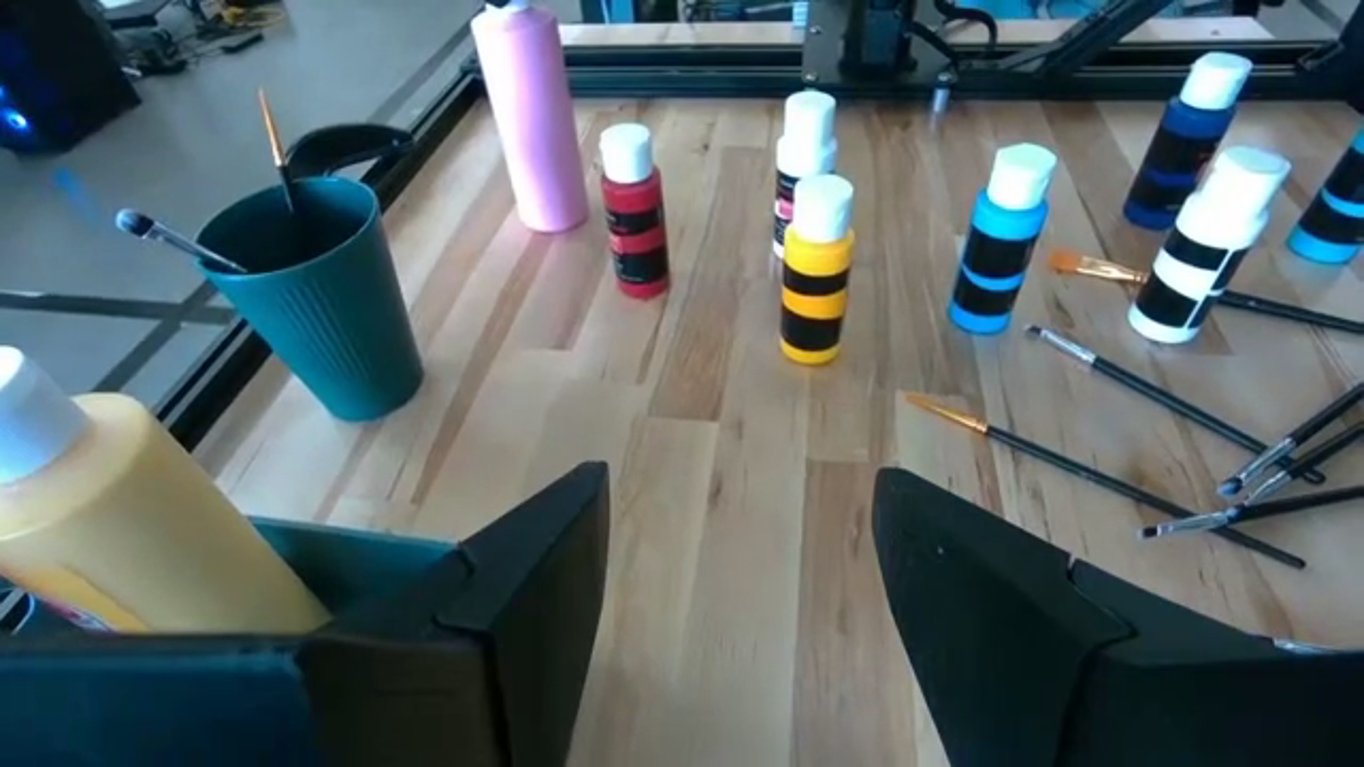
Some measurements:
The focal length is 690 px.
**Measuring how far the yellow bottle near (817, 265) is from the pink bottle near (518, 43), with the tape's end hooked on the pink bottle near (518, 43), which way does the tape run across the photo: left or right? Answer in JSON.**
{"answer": "right"}

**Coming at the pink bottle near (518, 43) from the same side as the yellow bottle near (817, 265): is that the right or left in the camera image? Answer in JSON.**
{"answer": "right"}

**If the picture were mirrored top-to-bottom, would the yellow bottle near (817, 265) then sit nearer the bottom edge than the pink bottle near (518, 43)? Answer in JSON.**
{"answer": "no"}

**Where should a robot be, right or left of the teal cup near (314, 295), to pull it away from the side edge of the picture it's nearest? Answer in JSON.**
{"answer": "right"}

